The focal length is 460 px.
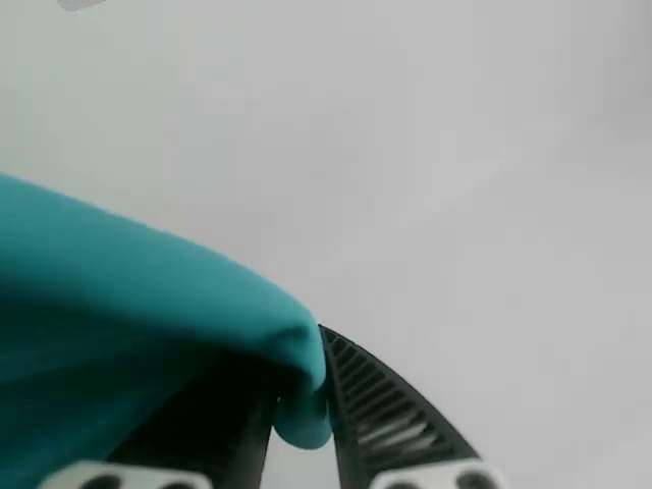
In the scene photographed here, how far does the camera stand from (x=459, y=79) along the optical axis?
538mm

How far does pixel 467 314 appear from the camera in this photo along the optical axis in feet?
1.868

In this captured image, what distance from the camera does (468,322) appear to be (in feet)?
1.872

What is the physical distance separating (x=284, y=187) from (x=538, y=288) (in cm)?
34.4

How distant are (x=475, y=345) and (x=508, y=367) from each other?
0.055m

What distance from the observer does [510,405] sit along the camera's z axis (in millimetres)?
590

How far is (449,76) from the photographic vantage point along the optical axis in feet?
1.758

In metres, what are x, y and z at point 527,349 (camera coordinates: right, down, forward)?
(0.244, 0.134, 0.589)

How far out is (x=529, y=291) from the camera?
583 millimetres

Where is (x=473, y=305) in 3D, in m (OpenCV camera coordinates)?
(0.170, 0.075, 0.570)

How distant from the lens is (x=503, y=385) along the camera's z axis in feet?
1.924

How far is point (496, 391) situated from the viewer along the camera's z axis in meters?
0.585

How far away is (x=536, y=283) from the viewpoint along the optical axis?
584 millimetres

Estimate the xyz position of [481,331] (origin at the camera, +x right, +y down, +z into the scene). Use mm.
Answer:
(182, 108, 575)
